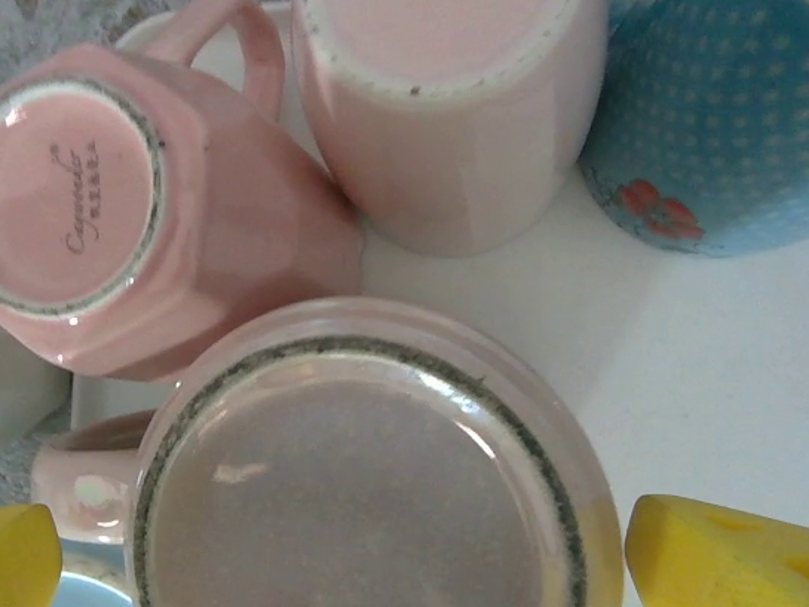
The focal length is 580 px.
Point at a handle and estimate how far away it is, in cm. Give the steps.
Location: (86, 468)
Edges: (70, 539), (96, 423)
Span in pixels = √((96 - 70)² + (539 - 423)²) = 119 px
Physical span ≈ 2.6 cm
Distance from the camera = focal length · physical span / span in pixels = 580 · 2.6 / 119 = 12.7 cm
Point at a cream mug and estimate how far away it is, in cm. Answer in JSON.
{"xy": [449, 67], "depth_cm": 10.3}
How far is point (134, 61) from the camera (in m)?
0.111
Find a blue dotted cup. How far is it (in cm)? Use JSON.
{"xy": [696, 159], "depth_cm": 13.1}
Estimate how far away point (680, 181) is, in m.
0.142
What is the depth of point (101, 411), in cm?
22.6
